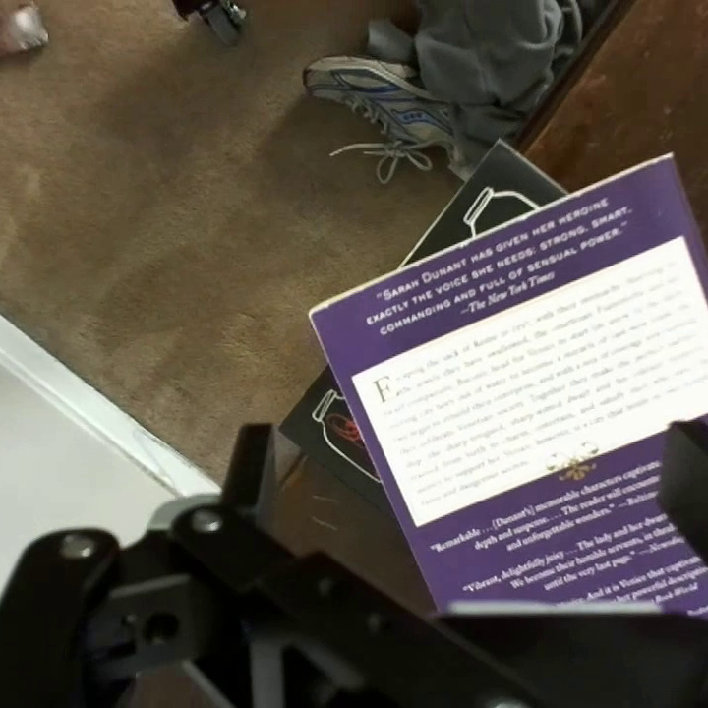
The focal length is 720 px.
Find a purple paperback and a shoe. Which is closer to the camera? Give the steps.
Purple paperback: at (522, 352), depth ≈ 28.4 cm
Shoe: at (369, 85), depth ≈ 97.6 cm
Depths: 28.4 < 97.6
Answer: purple paperback
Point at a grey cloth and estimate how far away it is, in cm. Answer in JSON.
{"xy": [492, 45], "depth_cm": 88.3}
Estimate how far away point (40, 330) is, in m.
1.237
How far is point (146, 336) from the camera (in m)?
1.207
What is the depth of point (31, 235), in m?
1.204
